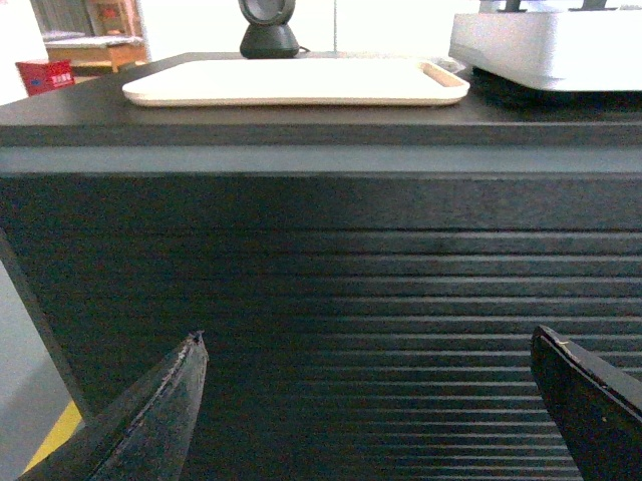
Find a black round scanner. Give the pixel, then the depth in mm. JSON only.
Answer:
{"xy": [268, 28], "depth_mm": 594}

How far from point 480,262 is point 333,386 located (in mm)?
192

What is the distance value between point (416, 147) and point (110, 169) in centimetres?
23.4

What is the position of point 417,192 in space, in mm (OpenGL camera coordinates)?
(65, 43, -305)

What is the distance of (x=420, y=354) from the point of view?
1.275 feet

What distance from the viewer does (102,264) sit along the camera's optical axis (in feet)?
1.143

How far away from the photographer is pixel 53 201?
0.320m

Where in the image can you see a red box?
[45, 75]

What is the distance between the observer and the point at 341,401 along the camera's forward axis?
16.50 inches

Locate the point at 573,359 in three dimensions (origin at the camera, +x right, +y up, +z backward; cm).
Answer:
(5.0, -2.3, -8.2)

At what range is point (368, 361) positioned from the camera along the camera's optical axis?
39.2cm

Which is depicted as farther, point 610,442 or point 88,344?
point 88,344

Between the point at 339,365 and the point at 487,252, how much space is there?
175 millimetres

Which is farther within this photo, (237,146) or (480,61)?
(480,61)

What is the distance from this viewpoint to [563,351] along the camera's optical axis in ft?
0.283

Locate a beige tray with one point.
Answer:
(296, 82)

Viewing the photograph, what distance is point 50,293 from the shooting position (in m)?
0.366

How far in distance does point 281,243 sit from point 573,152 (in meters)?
0.230

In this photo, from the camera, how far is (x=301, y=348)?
38.7 centimetres

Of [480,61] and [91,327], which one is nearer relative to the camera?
[91,327]
